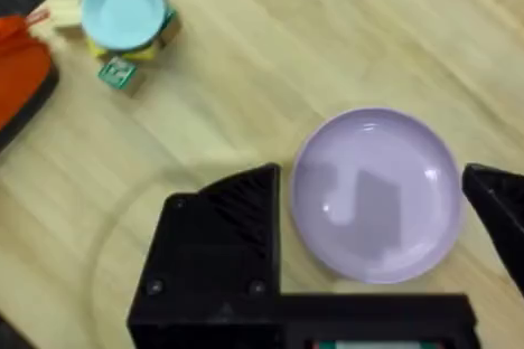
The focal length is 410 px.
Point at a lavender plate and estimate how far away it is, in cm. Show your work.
Position in the image: (376, 196)
Endpoints: (376, 109), (376, 282)
Size in the image = 282 − 109 = 173 px
True size ≈ 17.6 cm
Distance from the camera = focal length × true size ÷ size in the image = 410 × 17.6 ÷ 173 = 41.7 cm
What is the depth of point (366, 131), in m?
0.434
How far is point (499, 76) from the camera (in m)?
0.465
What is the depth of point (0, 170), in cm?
41.2
